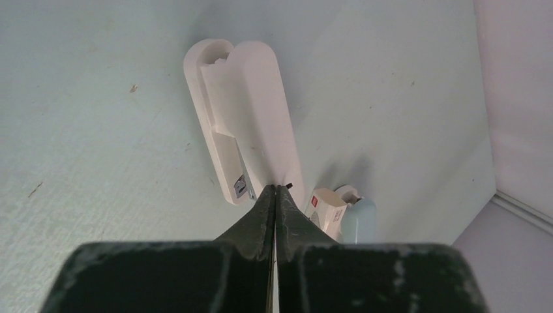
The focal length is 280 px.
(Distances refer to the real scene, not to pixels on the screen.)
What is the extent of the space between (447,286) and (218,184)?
171 mm

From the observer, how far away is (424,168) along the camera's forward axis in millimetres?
360

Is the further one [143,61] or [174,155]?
[174,155]

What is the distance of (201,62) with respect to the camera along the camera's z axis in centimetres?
13.1

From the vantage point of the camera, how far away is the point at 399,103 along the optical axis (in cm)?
25.7

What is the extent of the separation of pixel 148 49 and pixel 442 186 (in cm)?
44.8

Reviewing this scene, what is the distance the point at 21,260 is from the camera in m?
0.145

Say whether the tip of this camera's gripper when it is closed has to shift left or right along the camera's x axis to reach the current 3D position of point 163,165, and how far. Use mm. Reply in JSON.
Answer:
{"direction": "left", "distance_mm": 65}

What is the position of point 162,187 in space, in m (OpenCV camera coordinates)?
(-0.069, 0.018, 0.168)

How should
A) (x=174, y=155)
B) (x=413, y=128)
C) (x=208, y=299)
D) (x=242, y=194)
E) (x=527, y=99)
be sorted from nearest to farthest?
(x=208, y=299), (x=174, y=155), (x=242, y=194), (x=413, y=128), (x=527, y=99)

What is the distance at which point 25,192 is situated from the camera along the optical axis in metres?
0.130

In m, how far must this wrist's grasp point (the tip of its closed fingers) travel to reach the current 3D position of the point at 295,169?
0.016

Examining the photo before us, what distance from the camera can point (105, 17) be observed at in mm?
114

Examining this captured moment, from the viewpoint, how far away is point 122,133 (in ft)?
0.461

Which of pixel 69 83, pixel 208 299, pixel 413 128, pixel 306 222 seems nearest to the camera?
pixel 208 299

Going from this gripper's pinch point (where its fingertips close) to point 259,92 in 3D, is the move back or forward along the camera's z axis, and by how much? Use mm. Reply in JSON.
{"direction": "back", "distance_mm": 27}

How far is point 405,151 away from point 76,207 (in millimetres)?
299

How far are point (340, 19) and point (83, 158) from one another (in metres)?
0.166

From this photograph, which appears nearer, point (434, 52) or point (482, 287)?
point (434, 52)

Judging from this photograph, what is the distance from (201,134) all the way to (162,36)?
56 mm

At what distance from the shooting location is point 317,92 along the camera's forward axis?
0.196m

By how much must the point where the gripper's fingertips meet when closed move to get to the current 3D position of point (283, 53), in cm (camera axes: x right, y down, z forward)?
(0.5, -8.0, 1.7)

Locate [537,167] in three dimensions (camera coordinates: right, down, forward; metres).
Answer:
(0.408, 0.015, 0.436)

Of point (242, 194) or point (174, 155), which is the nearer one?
point (174, 155)

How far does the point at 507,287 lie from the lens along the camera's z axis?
63.6 centimetres

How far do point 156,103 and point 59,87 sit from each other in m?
0.039

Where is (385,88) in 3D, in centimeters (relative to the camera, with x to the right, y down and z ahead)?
(9.1, -5.8, 23.5)
